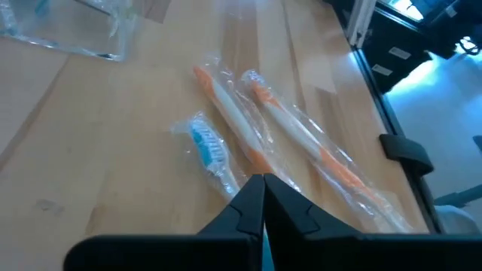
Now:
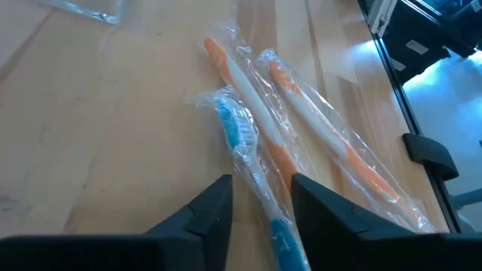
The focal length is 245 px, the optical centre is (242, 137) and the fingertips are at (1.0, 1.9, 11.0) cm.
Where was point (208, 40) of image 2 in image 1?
[197, 68]
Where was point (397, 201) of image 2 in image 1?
[365, 192]
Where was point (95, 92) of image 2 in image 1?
[105, 118]
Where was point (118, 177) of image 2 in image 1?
[127, 184]
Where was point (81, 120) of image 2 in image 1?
[96, 140]
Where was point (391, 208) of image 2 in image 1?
[360, 198]
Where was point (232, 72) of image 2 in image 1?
[217, 93]
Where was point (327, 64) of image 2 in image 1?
[305, 77]
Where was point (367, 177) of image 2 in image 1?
[339, 174]
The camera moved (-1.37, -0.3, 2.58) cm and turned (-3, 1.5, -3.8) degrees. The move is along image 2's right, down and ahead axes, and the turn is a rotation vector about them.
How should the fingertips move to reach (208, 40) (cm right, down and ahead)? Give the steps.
Same point in image 1: (197, 68)
Lens distortion: small, but there's too little parallax to triangulate reliably
Estimated depth ≈ 15.3 cm
Right of the camera = (x − centre x) × depth ÷ focal length = (208 − 242) × 15.3 ÷ 245 = -2.1 cm
Down from the camera = (y − centre y) × depth ÷ focal length = (40 − 137) × 15.3 ÷ 245 = -6.1 cm
From the fingertips = (right, down, depth) − fingertips = (-2.1, -6.1, 15.3) − (1.0, 1.9, 11.0) = (-3.1, -8.0, 4.3) cm
Is that point where the fingertips would close? no
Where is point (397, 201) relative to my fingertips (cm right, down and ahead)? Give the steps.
Same point in image 1: (365, 192)
Lens distortion: small
Without the rotation = (365, 192) rotated by (3, -1.5, 3.8) degrees = (352, 186)
Disparity in x = 352 − 397 = -45 px
Pixels from centre = 352 − 242 = 110 px
Depth = (focal length × move right − pixels from centre × move ahead) ÷ disparity = (245 × (-1.37) − 110 × 2.58) ÷ (-45) = (-335.65 − 283.8) ÷ (-45) = -619.45 ÷ (-45) = 13.8 cm
Right of the camera = (x − centre x) × depth ÷ focal length = (397 − 242) × 13.8 ÷ 245 = 8.7 cm
Down from the camera = (y − centre y) × depth ÷ focal length = (201 − 137) × 13.8 ÷ 245 = 3.6 cm
From the fingertips = (right, down, depth) − fingertips = (8.7, 3.6, 13.8) − (1.0, 1.9, 11.0) = (7.7, 1.7, 2.8) cm
Is that point where the fingertips would close? no
